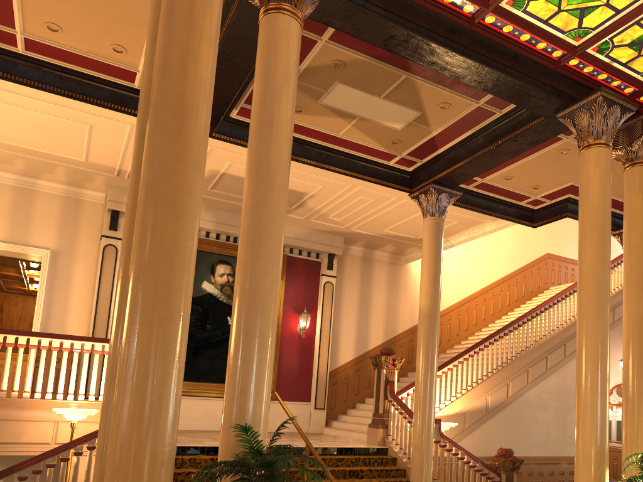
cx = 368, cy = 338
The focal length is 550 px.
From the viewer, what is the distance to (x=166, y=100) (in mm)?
3096

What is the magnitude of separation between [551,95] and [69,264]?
9385mm

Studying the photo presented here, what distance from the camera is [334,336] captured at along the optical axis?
1374 centimetres

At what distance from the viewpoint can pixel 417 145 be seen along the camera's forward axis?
27.1 ft

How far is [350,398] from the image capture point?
45.3 ft

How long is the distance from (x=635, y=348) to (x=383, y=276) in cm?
877

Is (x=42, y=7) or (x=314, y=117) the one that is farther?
(x=314, y=117)

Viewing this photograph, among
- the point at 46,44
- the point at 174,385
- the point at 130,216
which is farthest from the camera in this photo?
the point at 46,44

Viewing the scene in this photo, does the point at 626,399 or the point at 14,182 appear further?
the point at 14,182

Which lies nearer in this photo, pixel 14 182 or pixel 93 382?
pixel 93 382

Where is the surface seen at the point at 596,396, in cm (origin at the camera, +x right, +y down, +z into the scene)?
(254, 63, 595)

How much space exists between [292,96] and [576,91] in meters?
3.84

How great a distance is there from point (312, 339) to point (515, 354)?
477 cm

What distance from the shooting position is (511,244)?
17.0 metres

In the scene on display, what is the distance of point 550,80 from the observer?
20.5 feet

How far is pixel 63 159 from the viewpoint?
9728 mm

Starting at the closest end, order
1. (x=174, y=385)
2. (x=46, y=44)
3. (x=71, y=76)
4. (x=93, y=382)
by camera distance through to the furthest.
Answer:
(x=174, y=385), (x=46, y=44), (x=71, y=76), (x=93, y=382)

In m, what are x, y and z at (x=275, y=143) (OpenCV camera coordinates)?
(-0.72, -1.53, 4.27)

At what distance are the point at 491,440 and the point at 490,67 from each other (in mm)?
7348

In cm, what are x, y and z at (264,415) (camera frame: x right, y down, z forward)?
(-74, 58, 409)

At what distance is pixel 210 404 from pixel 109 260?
143 inches

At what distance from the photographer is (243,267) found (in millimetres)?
4157

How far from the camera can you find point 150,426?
289 cm
